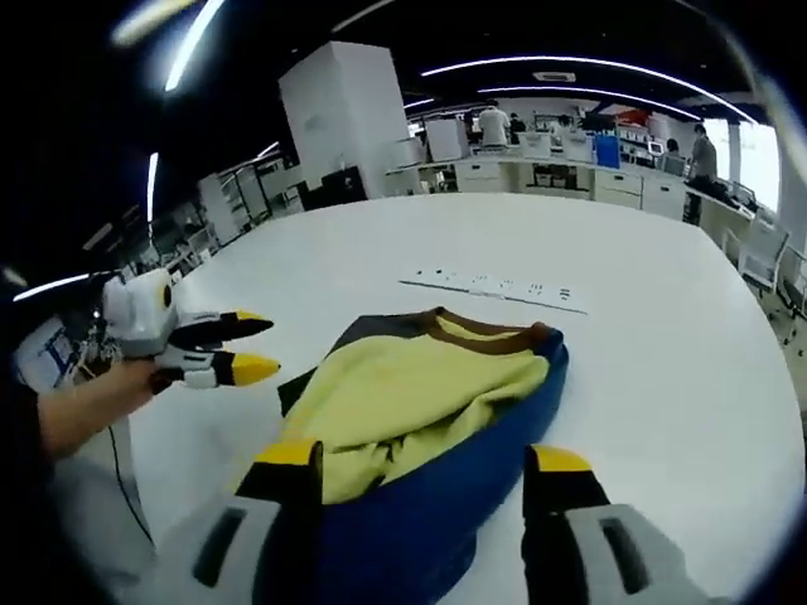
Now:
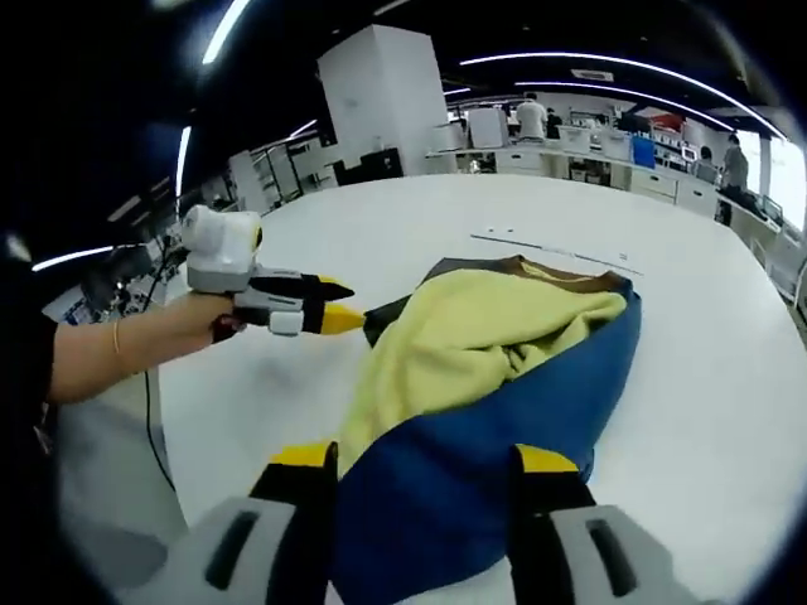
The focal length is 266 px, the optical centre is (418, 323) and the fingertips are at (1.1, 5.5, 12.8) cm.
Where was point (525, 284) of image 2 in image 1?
[435, 351]
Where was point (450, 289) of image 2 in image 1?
[352, 364]
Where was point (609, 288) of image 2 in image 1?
[533, 345]
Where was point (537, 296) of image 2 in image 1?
[445, 367]
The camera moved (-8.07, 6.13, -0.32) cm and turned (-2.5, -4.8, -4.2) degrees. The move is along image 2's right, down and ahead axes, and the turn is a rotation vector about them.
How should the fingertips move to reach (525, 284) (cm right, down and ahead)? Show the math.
Same point in image 1: (435, 351)
Lens distortion: too large to triangulate
Estimated depth ~ 27.8 cm
Right of the camera ~ 11.9 cm
Down from the camera ~ -4.4 cm
Offset = (right, down, depth) - fingertips = (11.9, -4.4, 27.8) - (1.1, 5.5, 12.8) = (10.8, -9.9, 15.0) cm
Between the fingers? no
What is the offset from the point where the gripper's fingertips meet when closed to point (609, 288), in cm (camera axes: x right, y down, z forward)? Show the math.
Same point in image 1: (533, 345)
Lens distortion: too large to triangulate
Estimated depth ~ 24.2 cm
Right of the camera ~ 21.6 cm
Down from the camera ~ -4.0 cm
Offset = (right, down, depth) - fingertips = (21.6, -4.0, 24.2) - (1.1, 5.5, 12.8) = (20.5, -9.5, 11.4) cm
Between the fingers? no
